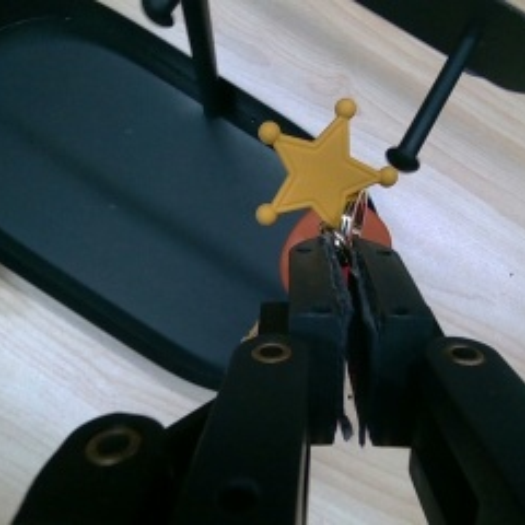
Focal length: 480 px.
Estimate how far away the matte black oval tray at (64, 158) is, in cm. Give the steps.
Actual span ~ 16.1 cm
Edges: (28, 277), (175, 52)
Apparent span = sqrt((175 - 28)**2 + (277 - 52)**2) = 269 px
Distance from the camera = focal length * actual span / apparent span = 480 * 16.1 / 269 = 28.7 cm
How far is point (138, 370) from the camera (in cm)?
28.0
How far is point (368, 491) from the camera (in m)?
0.28
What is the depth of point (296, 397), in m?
0.07
